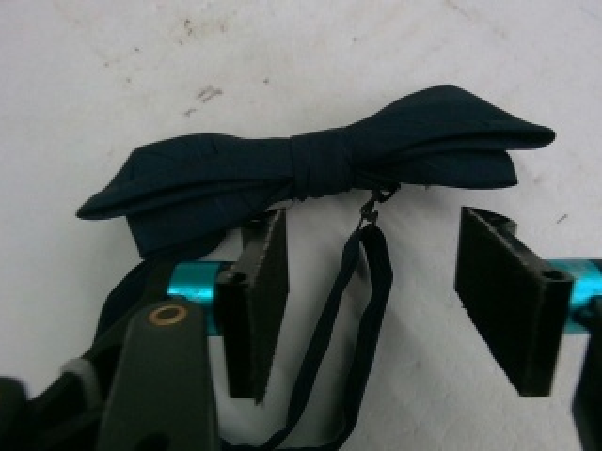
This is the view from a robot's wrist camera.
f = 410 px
### Taking the spot at (482, 344) as the closer one, how much farther is the spot at (236, 106) in cm? Answer in a sentence.
From the camera, the spot at (236, 106) is more distant than the spot at (482, 344) by 3.2 centimeters.

### I'd like the distance from the camera to the spot at (32, 200). (in cm) Answer in a sentence.
From where the picture was taken, the spot at (32, 200) is about 14.0 centimeters away.

### I want to know how far the spot at (236, 106) is from the spot at (480, 380). (in cm) Answer in a sentence.
The direct distance between the spot at (236, 106) and the spot at (480, 380) works out to 12.0 centimeters.

### Work out how far the spot at (32, 200) is from the spot at (444, 389). (in cm) Answer in a sentence.
The distance separating the spot at (32, 200) and the spot at (444, 389) is roughly 14.2 centimeters.

### How far does the spot at (155, 331) lie from the point of view of this shot in cm? Answer in a sentence.
The estimated depth of the spot at (155, 331) from the camera is 6.2 centimeters.

### farther from camera: the spot at (444, 389) than the spot at (490, 53)? Answer yes or no.
No.

### The spot at (480, 380) — depth in cm? Answer in a sentence.
Looking through the camera, the spot at (480, 380) is about 11.4 centimeters away.

### I need the actual distance from the spot at (490, 53) to the spot at (155, 331), not the on-screen one. (in cm) Answer in a sentence.
The vector from the spot at (490, 53) to the spot at (155, 331) has a length of 15.2 centimeters.

